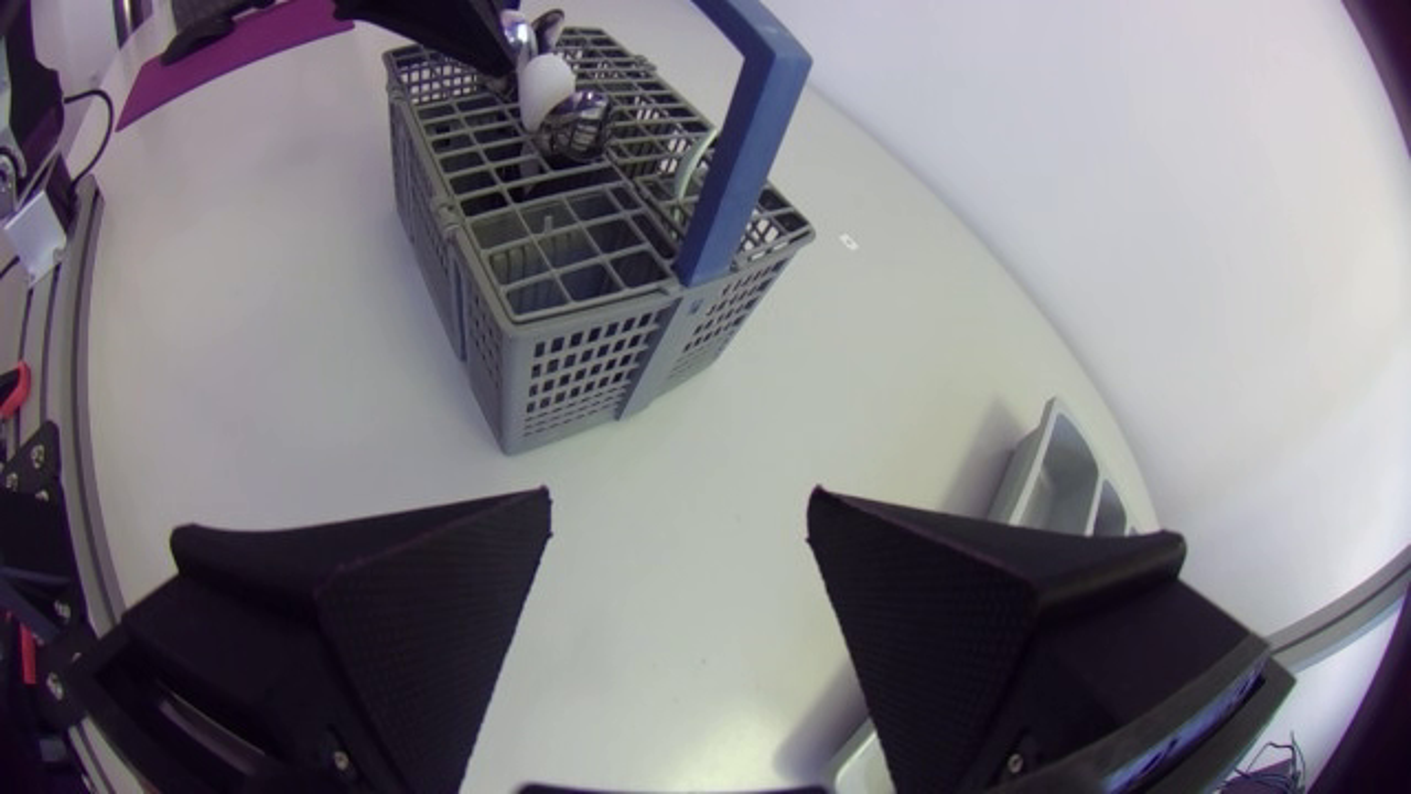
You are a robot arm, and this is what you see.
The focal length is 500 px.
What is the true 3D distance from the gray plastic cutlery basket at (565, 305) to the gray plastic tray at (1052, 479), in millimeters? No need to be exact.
about 443 millimetres

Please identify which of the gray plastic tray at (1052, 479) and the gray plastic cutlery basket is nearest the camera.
the gray plastic cutlery basket

